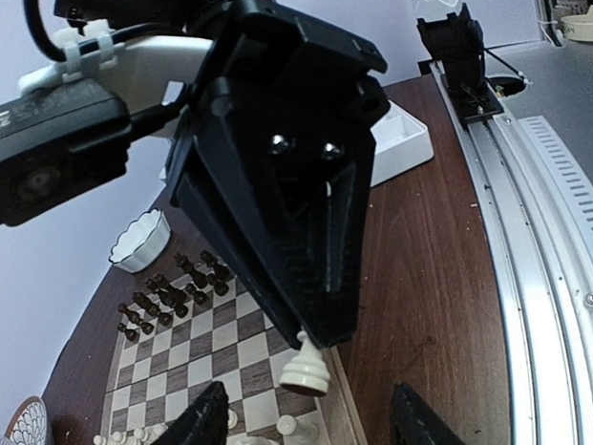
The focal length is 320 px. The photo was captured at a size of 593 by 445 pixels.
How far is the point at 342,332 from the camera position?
96mm

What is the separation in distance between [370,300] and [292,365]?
20.2cm

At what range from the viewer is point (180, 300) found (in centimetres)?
36.4

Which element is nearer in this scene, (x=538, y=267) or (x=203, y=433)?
(x=203, y=433)

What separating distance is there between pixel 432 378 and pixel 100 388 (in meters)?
0.43

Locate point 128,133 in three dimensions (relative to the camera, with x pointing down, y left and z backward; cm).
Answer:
(-2.7, 5.0, -8.5)

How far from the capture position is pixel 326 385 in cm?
8.6

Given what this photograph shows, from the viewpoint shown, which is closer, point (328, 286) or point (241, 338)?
point (328, 286)

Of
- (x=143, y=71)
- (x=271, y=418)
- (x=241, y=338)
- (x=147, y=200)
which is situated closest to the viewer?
(x=143, y=71)

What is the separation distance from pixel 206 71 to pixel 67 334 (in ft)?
2.23

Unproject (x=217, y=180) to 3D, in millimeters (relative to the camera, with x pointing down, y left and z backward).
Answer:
(-13, 24, -97)

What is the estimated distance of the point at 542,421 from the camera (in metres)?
0.14

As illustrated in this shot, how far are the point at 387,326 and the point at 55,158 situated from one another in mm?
251

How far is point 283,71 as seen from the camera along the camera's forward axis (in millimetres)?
96

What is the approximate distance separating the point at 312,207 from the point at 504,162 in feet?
1.03

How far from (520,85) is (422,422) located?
537 mm

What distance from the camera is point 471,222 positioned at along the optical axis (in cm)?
28.1

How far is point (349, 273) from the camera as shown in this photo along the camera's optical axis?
102 mm

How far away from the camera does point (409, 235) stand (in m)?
0.31

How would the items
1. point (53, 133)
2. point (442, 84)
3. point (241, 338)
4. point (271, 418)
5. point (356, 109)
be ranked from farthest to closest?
point (442, 84) > point (241, 338) > point (271, 418) > point (356, 109) > point (53, 133)

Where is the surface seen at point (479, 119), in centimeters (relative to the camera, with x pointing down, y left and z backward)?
(-14.5, -25.4, -38.4)

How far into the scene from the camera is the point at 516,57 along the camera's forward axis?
471mm

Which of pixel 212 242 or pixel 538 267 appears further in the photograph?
pixel 538 267
